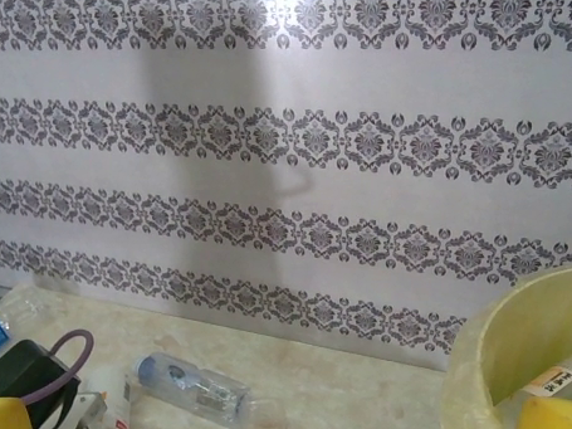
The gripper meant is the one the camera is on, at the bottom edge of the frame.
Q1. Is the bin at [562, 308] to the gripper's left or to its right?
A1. Right, I think.

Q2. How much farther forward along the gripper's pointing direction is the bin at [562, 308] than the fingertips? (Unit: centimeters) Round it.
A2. Roughly 28 centimeters.

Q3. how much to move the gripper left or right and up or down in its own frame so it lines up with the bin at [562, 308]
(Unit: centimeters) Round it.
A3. It's 25 centimeters to the right and 16 centimeters down.

